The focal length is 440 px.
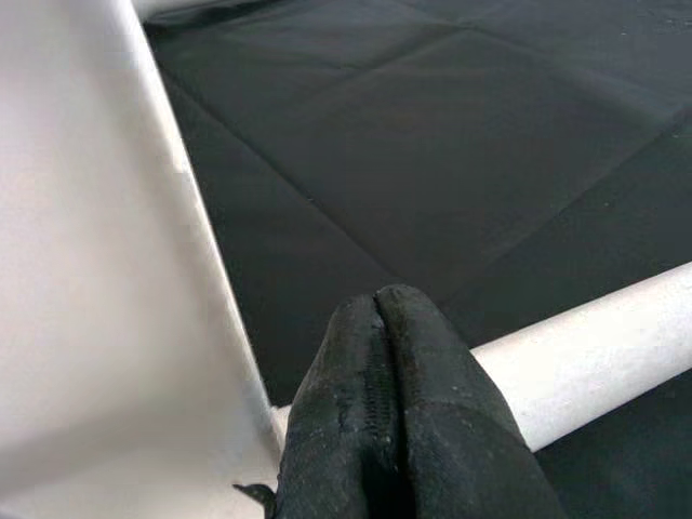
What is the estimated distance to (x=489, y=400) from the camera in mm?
64

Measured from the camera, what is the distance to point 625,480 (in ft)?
0.602

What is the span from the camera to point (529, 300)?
0.258 meters

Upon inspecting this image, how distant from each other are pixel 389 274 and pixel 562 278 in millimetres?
105

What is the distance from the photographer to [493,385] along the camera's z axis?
0.069m

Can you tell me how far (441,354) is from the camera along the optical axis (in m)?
0.070

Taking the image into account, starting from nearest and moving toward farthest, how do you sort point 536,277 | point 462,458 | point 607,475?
point 462,458, point 607,475, point 536,277

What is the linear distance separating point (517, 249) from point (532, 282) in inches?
1.16

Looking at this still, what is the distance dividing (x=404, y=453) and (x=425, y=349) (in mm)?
16

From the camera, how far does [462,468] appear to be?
0.055m

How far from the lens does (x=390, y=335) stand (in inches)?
3.03

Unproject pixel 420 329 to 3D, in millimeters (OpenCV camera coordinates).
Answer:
(12, 12, 76)

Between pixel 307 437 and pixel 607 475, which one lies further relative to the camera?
pixel 607 475

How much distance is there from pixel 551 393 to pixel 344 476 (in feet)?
0.420

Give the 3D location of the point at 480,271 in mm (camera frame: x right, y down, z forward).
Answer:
(82, 7, 279)

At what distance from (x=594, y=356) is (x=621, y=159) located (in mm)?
236

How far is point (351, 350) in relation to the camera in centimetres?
7.2

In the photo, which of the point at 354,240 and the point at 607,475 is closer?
the point at 607,475

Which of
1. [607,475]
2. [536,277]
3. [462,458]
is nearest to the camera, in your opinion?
[462,458]

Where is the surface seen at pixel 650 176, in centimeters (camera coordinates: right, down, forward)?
(21.8, -6.2, 32.0)

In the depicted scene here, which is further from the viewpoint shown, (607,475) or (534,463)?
(607,475)

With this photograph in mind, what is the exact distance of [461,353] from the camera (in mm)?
72
